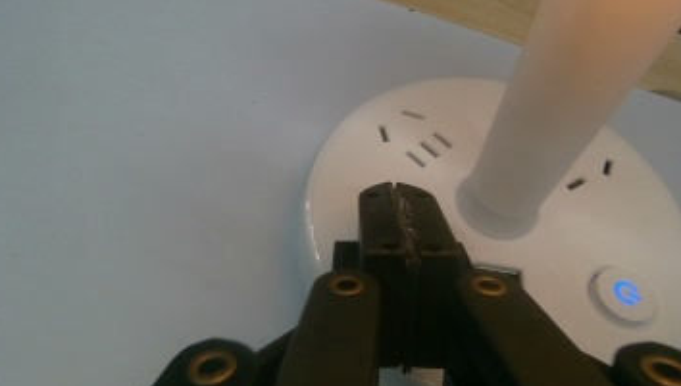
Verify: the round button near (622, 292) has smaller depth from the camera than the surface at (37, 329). Yes
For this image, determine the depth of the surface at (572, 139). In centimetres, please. 8.7
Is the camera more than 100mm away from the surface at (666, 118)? Yes
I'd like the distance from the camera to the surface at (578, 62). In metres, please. 0.072
